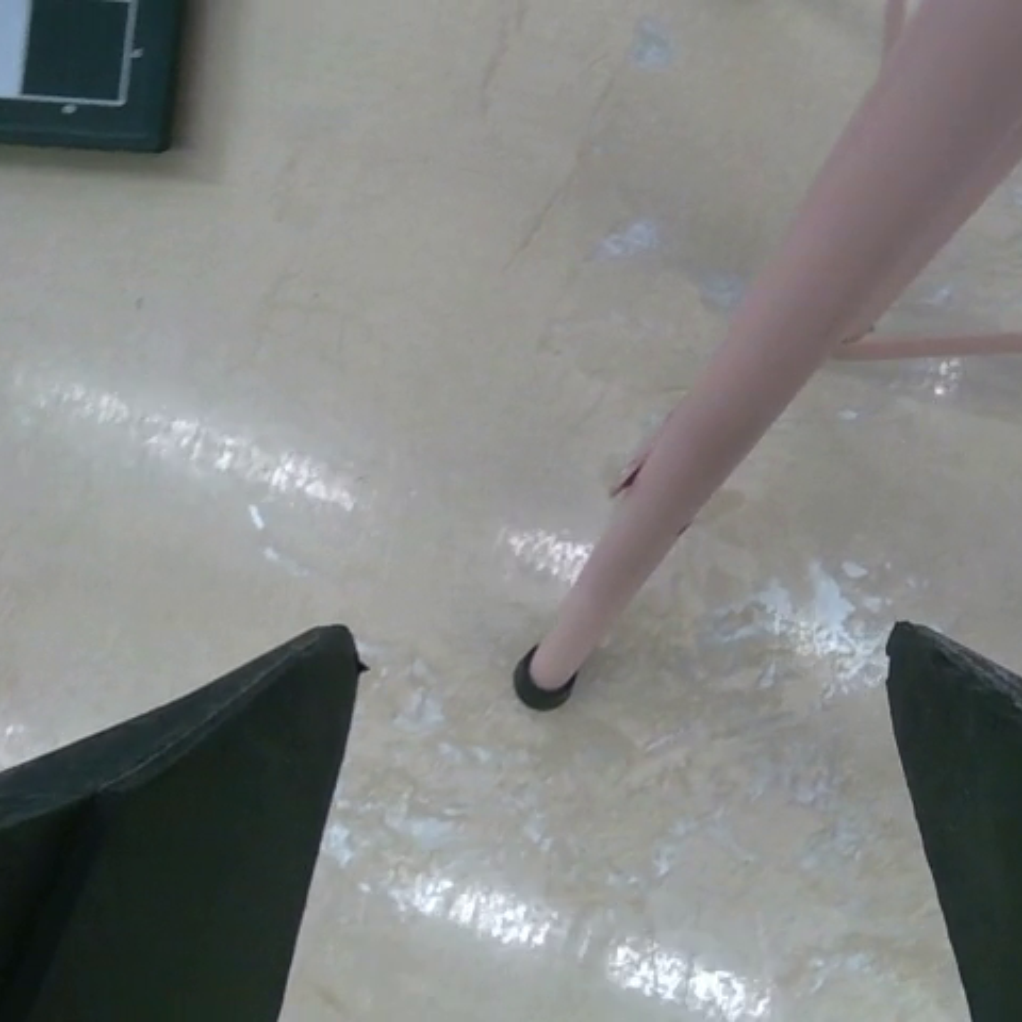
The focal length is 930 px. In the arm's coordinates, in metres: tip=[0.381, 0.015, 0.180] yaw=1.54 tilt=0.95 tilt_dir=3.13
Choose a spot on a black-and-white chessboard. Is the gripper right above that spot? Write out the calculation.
Black-and-white chessboard: at (35, 73)
Spot straight below the gripper: (635, 669)
Offset right in the picture: about -0.201 m
Offset up in the picture: about 0.199 m
Picture right, in the arm's axes = (cos(yaw), sin(yaw)) = (cos(1.54), sin(1.54)) = (0.031, 1.000)
Picture up, in the arm's axes = (-sin(yaw), cos(yaw)) = (-1.000, 0.031)
Move = offset right * picture right + offset up * picture up = -0.201 * (0.031, 1.000) + 0.199 * (-1.000, 0.031) = (-0.205, -0.195) m
Goal = tip + move = (0.381, 0.015) + (-0.205, -0.195) = (0.176, -0.180) m
Distance to move = sqrt((-0.205)^2 + (-0.195)^2) = 0.283 m
Lined up (within 0.02 m)? 0.283 >= 0.02, so no
